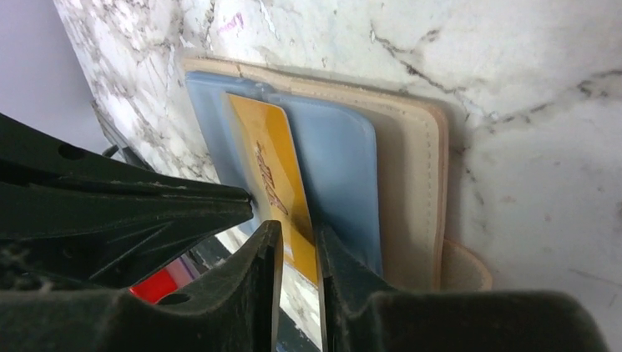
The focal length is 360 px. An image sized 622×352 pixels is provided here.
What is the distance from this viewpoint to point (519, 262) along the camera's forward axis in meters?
0.087

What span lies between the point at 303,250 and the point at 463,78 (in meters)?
0.107

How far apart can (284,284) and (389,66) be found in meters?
0.171

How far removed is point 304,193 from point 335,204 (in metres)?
0.016

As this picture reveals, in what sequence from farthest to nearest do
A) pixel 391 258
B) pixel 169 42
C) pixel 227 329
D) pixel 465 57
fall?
pixel 169 42 → pixel 391 258 → pixel 465 57 → pixel 227 329

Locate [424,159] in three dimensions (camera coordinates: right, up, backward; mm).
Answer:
(29, 4, -94)

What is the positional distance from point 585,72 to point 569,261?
0.133 ft

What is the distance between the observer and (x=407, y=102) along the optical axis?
0.092 meters

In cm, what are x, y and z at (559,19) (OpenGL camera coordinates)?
(4.3, 2.7, -6.2)

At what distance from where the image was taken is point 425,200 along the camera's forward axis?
10.0 cm

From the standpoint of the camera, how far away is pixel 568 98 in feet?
0.215

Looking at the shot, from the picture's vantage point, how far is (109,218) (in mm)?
143

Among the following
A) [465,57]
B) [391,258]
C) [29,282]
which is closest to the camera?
[465,57]

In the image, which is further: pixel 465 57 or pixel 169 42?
pixel 169 42

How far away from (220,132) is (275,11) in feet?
0.245

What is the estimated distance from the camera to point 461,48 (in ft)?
0.256

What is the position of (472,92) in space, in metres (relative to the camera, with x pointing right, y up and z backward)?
(0.036, 0.018, -0.080)

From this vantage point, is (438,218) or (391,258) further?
(391,258)

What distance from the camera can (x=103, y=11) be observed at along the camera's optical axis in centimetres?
31.1

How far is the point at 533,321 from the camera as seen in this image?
0.031 m

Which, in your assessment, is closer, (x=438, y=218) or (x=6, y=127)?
(x=438, y=218)

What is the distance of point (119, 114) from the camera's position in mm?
468
